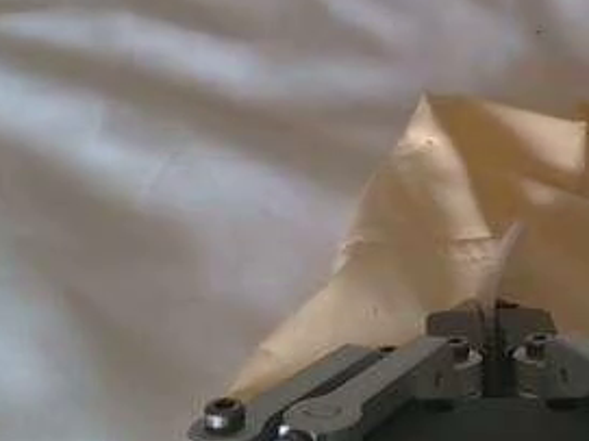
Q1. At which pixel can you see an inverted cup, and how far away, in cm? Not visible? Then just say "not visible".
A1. not visible

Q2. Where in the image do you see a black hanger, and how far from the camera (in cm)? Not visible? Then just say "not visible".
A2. not visible

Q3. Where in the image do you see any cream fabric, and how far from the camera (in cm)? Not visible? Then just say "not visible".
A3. 498,183, 24.8 centimetres

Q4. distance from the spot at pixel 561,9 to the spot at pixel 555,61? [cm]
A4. 2.7

